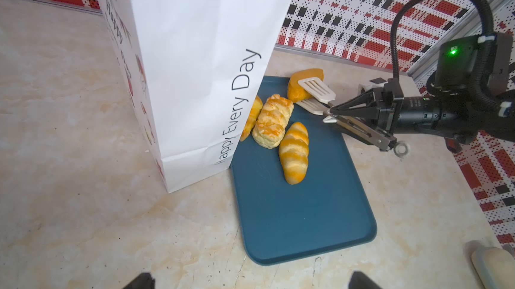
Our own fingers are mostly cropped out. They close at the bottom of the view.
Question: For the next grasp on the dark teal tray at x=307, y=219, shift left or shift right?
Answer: Right.

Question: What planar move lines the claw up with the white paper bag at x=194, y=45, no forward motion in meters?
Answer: 0.037 meters to the left, 0.098 meters up.

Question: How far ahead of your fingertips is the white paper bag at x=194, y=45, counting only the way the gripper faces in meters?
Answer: Approximately 0.099 meters.

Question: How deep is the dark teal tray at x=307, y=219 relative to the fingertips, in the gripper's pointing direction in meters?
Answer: Approximately 0.230 meters.

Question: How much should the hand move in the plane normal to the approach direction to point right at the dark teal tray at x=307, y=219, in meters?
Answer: 0.106 meters to the right, 0.153 meters down.

